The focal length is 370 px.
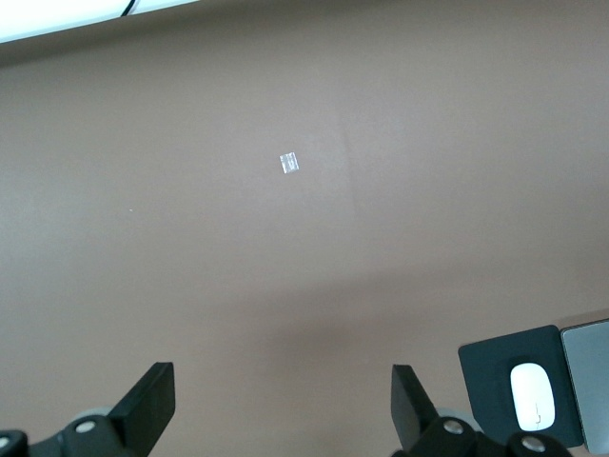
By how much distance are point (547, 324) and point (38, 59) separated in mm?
945

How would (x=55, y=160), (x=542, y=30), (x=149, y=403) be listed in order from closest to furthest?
(x=149, y=403) < (x=542, y=30) < (x=55, y=160)

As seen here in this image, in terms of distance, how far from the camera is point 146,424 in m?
0.125

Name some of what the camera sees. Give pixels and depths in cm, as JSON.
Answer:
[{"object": "white mouse", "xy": [534, 396], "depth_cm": 58.6}]

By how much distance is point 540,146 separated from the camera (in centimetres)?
57.1

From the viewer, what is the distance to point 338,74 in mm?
582

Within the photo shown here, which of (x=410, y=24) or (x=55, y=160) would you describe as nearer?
(x=410, y=24)

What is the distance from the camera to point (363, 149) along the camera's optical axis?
1.934 feet

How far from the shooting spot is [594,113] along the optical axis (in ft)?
1.844

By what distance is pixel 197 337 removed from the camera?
2.070 feet

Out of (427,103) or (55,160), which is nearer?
(427,103)

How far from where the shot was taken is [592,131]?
56.4cm

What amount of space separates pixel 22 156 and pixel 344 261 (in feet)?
1.899

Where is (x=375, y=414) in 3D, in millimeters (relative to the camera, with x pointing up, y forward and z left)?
(-308, 621, -115)

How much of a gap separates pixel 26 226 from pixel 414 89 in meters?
0.694

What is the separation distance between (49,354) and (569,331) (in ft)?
2.890

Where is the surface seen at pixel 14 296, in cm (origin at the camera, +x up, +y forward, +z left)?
(-11.3, 64.7, 51.9)

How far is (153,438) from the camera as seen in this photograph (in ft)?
0.422
